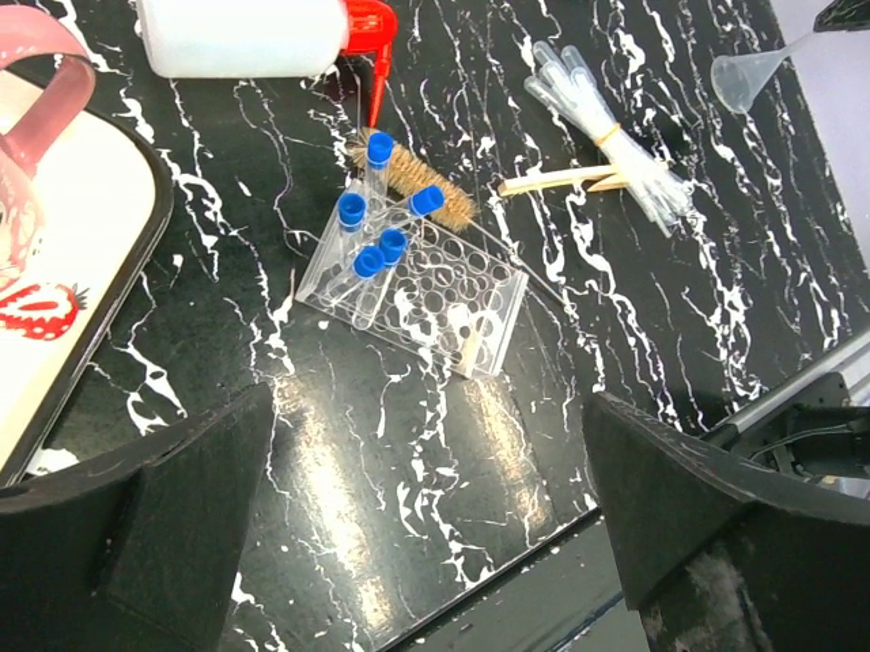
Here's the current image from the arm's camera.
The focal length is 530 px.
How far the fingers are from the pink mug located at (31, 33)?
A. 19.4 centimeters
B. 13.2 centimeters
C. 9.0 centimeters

A. 19.4 centimeters

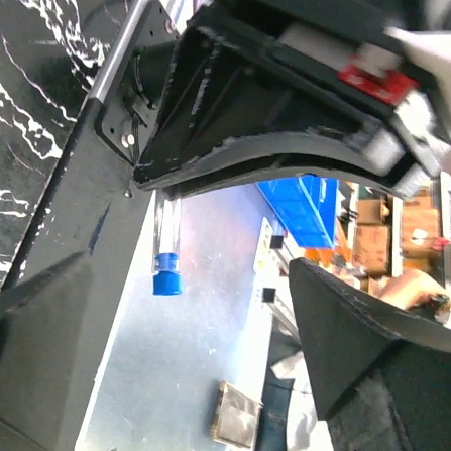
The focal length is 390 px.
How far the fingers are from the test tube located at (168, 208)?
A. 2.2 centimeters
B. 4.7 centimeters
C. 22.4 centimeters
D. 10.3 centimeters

B. 4.7 centimeters

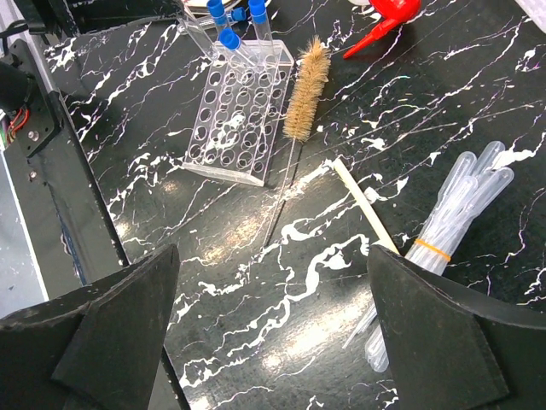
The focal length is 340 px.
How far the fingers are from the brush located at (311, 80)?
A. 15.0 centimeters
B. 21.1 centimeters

B. 21.1 centimeters

